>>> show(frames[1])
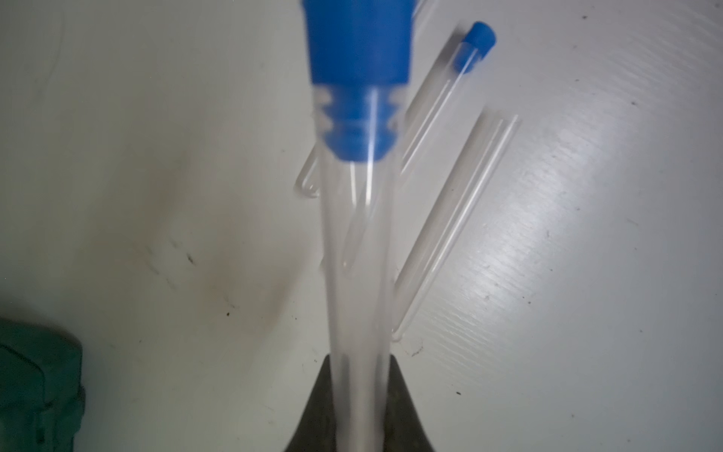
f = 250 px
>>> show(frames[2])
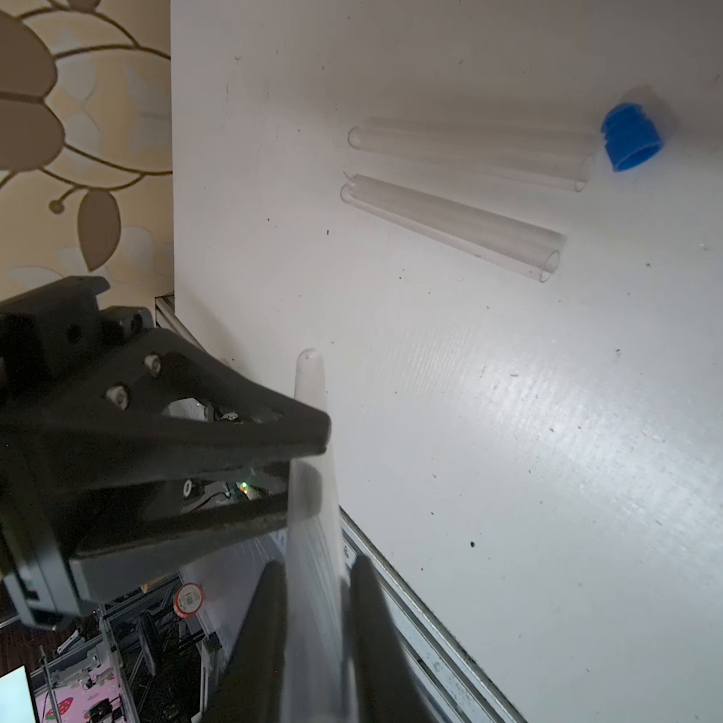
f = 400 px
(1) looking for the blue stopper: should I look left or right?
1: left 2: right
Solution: 2
